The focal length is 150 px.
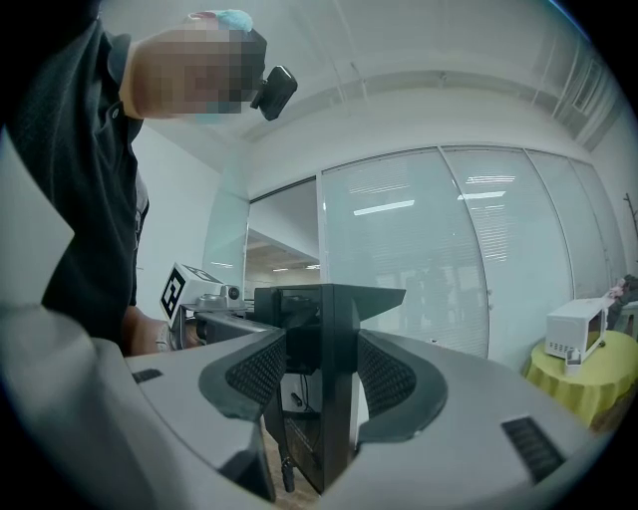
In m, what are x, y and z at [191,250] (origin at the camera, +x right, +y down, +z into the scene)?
(-1.046, -0.030, 1.009)

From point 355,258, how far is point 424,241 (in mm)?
481

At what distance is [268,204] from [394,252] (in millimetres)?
1340

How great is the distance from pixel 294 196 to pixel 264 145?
3.670ft

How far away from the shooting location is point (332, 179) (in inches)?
49.09

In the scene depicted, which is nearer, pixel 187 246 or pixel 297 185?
pixel 187 246

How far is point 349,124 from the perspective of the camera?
1.311 metres

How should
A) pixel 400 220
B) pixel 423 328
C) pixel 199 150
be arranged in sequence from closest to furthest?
pixel 423 328 → pixel 400 220 → pixel 199 150

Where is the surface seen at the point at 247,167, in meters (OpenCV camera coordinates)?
(-0.970, -1.151, 1.736)

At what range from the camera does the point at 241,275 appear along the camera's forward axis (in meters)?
1.394

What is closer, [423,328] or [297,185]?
[423,328]

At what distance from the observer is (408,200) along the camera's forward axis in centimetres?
97.2

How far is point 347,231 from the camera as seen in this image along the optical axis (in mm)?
1099

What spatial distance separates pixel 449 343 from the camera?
69.0cm

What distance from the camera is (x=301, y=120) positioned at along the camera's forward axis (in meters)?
1.631

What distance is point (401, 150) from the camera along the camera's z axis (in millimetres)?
1038

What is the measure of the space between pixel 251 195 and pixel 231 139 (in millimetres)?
870
